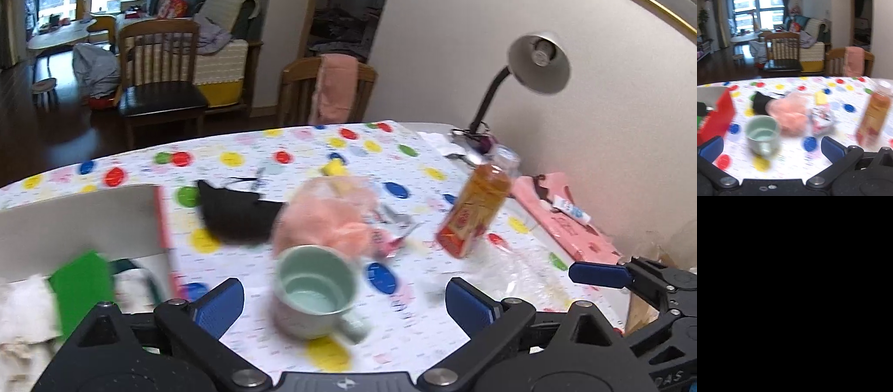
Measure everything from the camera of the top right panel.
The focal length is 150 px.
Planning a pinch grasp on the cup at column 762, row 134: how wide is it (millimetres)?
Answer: 74 mm
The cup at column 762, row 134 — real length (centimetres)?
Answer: 11 cm
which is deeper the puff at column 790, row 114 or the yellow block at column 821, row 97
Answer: the yellow block
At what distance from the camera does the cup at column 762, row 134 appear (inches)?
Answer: 16 in
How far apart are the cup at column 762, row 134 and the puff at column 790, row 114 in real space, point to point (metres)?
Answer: 0.09 m
